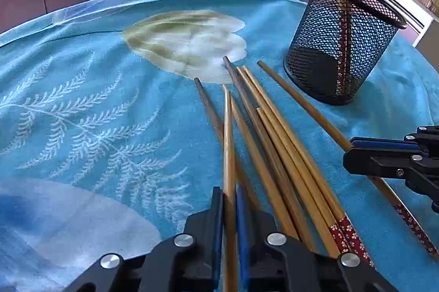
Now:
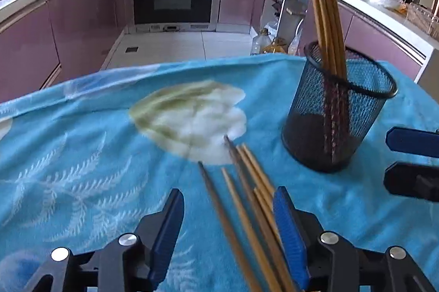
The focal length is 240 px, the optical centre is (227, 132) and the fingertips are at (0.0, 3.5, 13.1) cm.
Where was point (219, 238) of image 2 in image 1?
[219, 160]
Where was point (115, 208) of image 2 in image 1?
[100, 126]
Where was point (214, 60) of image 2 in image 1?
out of view
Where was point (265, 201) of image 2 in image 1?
[270, 122]
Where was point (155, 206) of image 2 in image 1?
[145, 122]
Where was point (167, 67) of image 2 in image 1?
out of view
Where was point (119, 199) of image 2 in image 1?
[104, 116]
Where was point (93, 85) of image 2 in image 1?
[83, 11]
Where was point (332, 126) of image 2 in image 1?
[341, 53]
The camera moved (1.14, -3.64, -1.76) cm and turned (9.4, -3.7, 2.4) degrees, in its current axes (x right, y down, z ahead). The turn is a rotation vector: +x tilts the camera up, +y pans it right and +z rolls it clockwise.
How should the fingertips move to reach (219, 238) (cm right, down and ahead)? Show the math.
Same point in image 1: (219, 160)
Lens distortion: too large to triangulate
Depth: about 16.3 cm
Right of the camera: about -0.6 cm
Down from the camera: about 7.8 cm
Offset = (right, down, depth) - fingertips = (-0.6, 7.8, 16.3) - (0.0, 3.5, 13.1) = (-0.6, 4.3, 3.2) cm
Would closing now pinch that exact spot? no
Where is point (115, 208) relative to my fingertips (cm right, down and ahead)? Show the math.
Same point in image 1: (100, 126)
Lens distortion: too large to triangulate
Depth: about 16.7 cm
Right of the camera: about -8.8 cm
Down from the camera: about 5.9 cm
Offset = (right, down, depth) - fingertips = (-8.8, 5.9, 16.7) - (0.0, 3.5, 13.1) = (-8.8, 2.4, 3.6) cm
Would closing now pinch that exact spot? no
